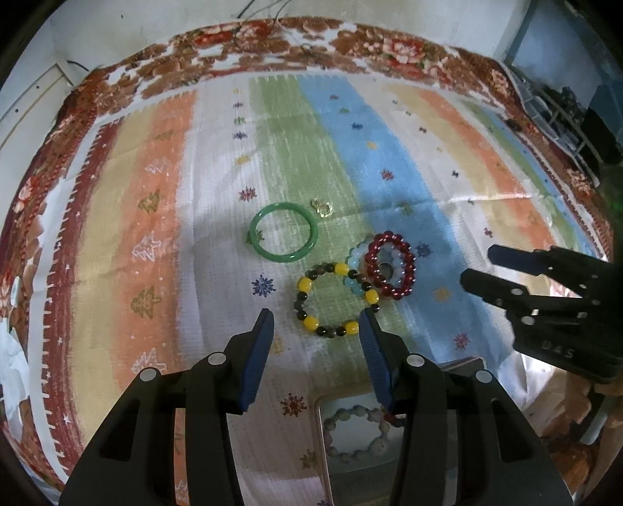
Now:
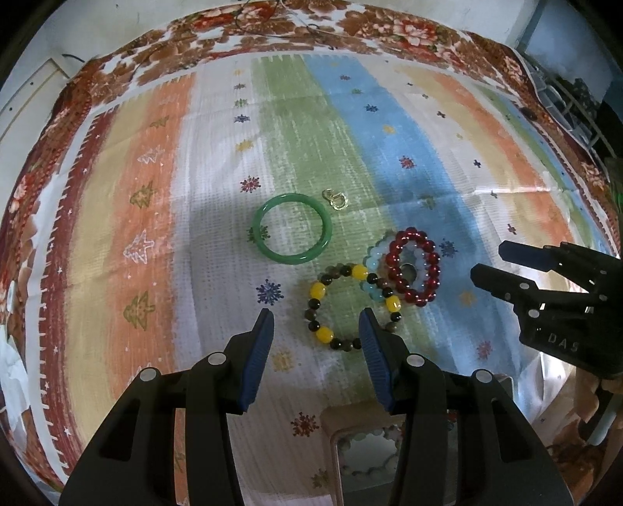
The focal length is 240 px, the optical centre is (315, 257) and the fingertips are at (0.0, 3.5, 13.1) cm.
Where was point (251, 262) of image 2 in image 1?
[248, 260]
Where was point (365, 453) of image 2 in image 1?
[350, 434]
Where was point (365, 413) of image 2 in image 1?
[350, 396]
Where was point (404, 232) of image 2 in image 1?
[382, 235]
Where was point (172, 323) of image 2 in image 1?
[176, 313]
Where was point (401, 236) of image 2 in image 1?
[379, 238]
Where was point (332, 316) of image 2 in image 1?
[318, 308]
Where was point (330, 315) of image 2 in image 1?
[316, 306]
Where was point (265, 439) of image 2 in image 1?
[258, 418]
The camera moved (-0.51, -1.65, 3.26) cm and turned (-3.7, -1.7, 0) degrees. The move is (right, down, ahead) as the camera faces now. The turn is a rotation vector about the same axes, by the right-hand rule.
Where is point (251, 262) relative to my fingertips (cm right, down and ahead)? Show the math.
In image 1: (248, 260)
Lens distortion: small
Without the rotation = (248, 260) rotated by (3.7, 1.7, 0) degrees = (256, 245)
Parallax in y = 245 - 262 = -17 px
Pixels from centre = 245 - 257 = -12 px
Depth = (focal length × move down - pixels from centre × move ahead) / parallax = (240 × (-1.65) - (-12) × 3.26) / (-17) = (-396 - (-39.12)) / (-17) = -356.88 / (-17) = 21.0 cm
Right of the camera = (x - centre x) × depth / focal length = (251 - 315) × 21.0 / 240 = -5.6 cm
Down from the camera = (y - centre y) × depth / focal length = (262 - 257) × 21.0 / 240 = 0.4 cm
Offset = (right, down, depth) - fingertips = (-5.6, 0.4, 21.0) - (0.0, 3.5, 13.1) = (-5.6, -3.1, 7.9) cm
Between the fingers? no
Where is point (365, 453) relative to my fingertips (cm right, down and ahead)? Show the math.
In image 1: (350, 434)
Lens distortion: too large to triangulate
Depth by eye ≈ 14.7 cm
Right of the camera ≈ 4.2 cm
Down from the camera ≈ 16.4 cm
Offset = (right, down, depth) - fingertips = (4.2, 16.4, 14.7) - (0.0, 3.5, 13.1) = (4.2, 12.9, 1.6) cm
Between the fingers? no
